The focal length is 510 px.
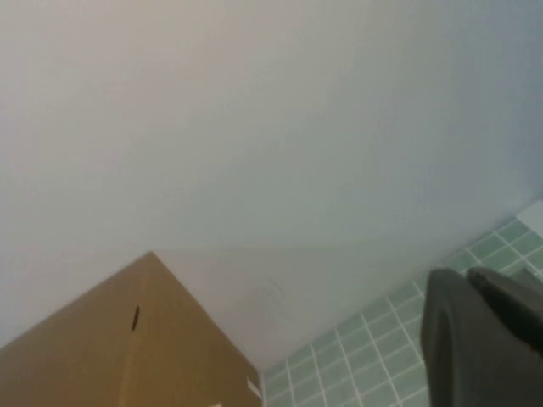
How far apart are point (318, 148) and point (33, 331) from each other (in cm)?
47.5

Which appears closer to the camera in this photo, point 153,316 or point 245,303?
point 153,316

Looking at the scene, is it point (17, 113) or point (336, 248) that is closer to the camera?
point (17, 113)

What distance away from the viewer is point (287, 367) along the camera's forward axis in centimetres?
81.2

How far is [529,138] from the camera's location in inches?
27.49

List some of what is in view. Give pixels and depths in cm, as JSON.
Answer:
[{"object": "pale wall", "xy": [255, 127], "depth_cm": 63.1}]

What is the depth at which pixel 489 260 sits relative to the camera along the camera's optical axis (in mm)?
736

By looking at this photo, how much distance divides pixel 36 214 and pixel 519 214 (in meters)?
0.674

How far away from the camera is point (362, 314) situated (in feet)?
2.640

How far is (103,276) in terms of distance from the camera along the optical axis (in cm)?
70.4

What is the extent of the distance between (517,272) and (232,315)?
40.1 centimetres

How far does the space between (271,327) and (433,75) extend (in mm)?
432

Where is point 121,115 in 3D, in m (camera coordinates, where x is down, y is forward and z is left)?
(-0.109, 0.599, 0.166)

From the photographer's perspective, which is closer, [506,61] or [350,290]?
[506,61]

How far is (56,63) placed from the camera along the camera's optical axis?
55.9 cm

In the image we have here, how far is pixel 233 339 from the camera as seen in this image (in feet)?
2.606

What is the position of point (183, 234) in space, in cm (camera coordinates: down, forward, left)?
(3.4, 69.1, 10.9)

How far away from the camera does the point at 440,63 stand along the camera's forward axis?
2.064 feet
